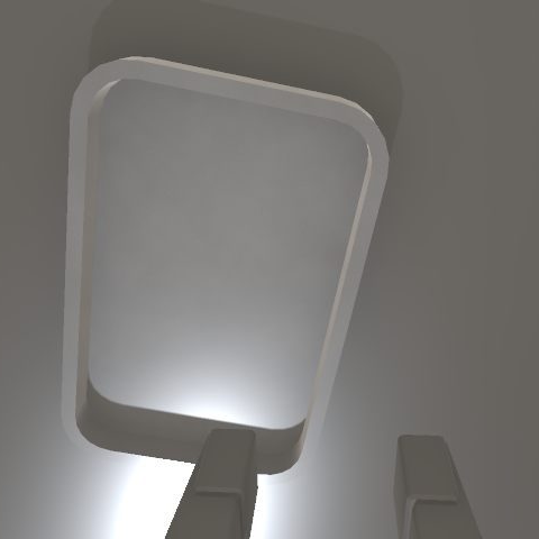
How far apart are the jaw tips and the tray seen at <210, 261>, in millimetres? 185mm
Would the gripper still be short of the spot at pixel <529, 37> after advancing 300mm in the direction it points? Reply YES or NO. NO
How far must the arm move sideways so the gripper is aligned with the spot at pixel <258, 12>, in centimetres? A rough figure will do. 3cm to the left
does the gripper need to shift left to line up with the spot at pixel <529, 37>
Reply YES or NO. NO
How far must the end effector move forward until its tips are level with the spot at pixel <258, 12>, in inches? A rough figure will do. 7in
